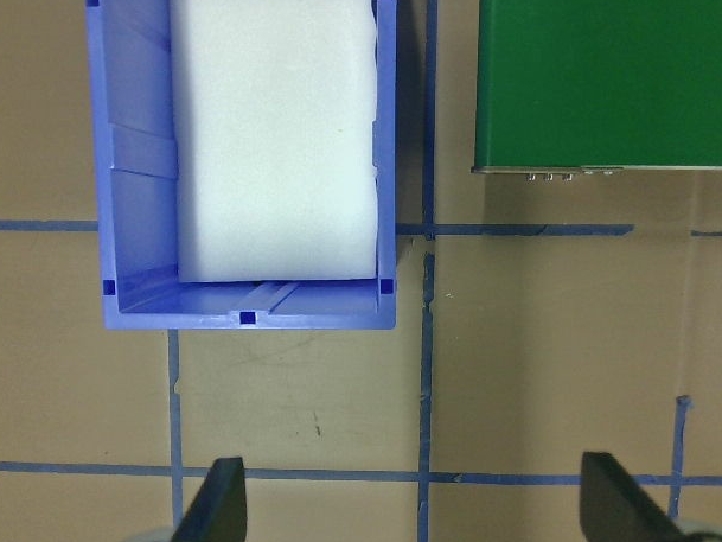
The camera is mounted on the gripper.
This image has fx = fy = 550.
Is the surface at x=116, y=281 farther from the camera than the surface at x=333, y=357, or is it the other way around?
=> The surface at x=333, y=357.
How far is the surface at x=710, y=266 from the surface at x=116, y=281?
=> 49.5 cm.
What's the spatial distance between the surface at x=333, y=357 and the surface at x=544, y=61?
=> 30.9 cm.
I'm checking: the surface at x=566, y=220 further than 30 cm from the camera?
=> Yes.
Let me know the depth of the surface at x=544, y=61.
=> 41.0 cm.
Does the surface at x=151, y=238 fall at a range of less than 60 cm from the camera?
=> Yes.
